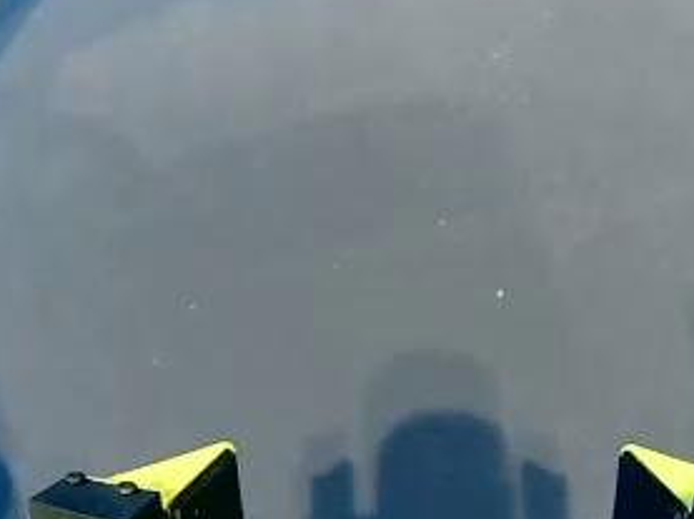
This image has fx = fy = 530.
Checking: how far is point (241,144) from point (419,8)?
1) 22.3 centimetres
2) 14.4 centimetres
2

depth from camera for point (241,144)
1) 56.2 centimetres
2) 30.8 centimetres
2

What's the distance to point (419,8) from the camera position?
1) 14.8 centimetres
2) 31.6 centimetres
2

what is distance between point (567,359) and point (580,3)
1) 8.9 centimetres
2) 14.5 centimetres
3) 23.6 centimetres
3

